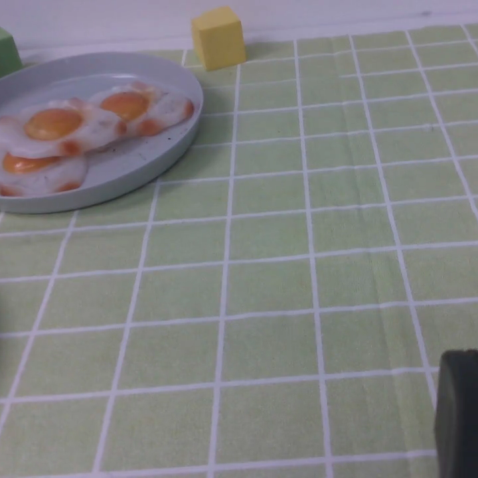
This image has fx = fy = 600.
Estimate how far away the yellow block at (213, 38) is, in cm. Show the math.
True span ≈ 4.1 cm
Endpoints: (193, 43), (242, 33)
Span in pixels = √((242 − 193)² + (43 − 33)²) = 50 px
Distance = focal length × true span / span in pixels = 600 × 4.1 / 50 = 49.2 cm
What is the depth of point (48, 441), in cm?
26.0
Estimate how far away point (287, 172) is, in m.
0.39
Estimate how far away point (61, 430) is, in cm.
26.4
